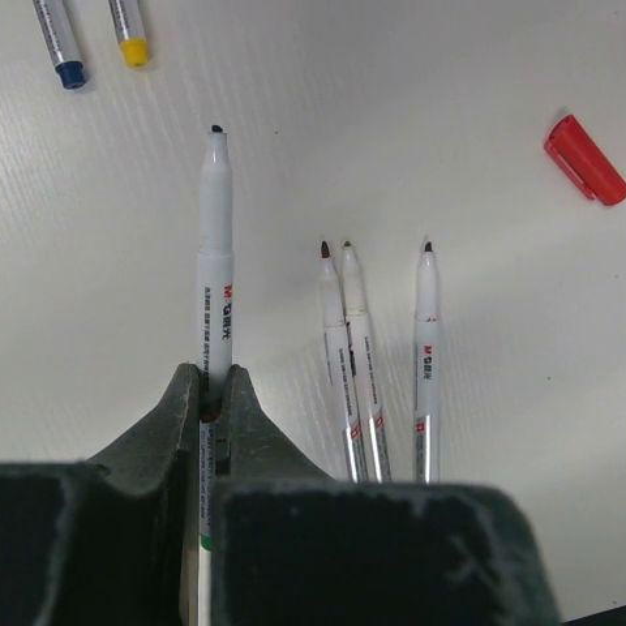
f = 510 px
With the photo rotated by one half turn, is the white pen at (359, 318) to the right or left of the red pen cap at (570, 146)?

right

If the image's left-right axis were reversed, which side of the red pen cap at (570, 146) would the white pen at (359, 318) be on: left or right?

right

